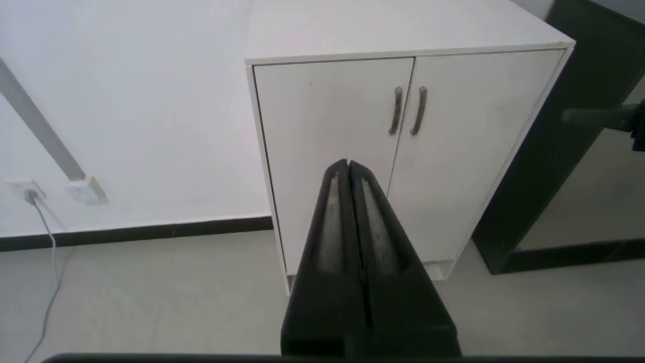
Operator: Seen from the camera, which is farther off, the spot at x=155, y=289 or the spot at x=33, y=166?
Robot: the spot at x=155, y=289
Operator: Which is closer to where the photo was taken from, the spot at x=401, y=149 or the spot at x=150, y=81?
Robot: the spot at x=401, y=149
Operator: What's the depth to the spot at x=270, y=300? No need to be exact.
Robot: 1.04 m
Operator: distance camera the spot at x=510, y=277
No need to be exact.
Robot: 1.12 m
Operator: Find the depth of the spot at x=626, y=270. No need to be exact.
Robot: 1.16 m
